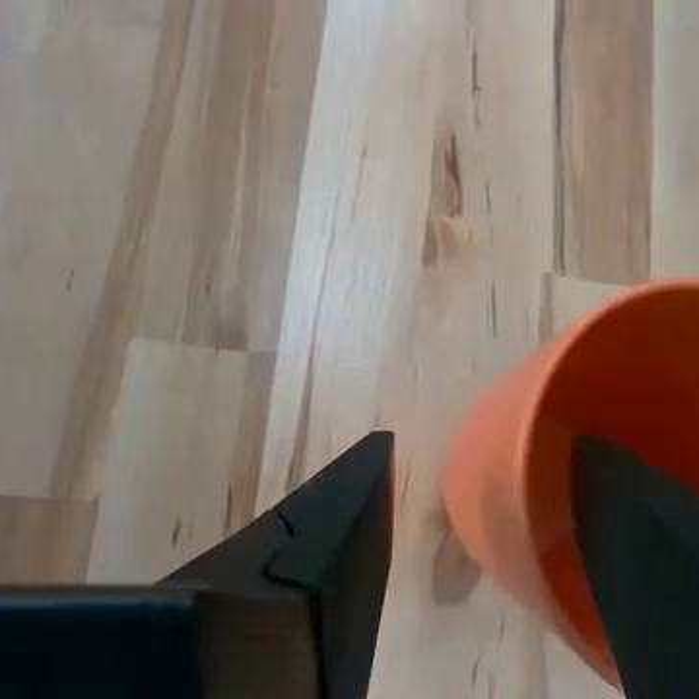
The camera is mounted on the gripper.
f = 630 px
Query: Please say distance from gripper finger tip until the orange cup.
Result: ~5.1cm
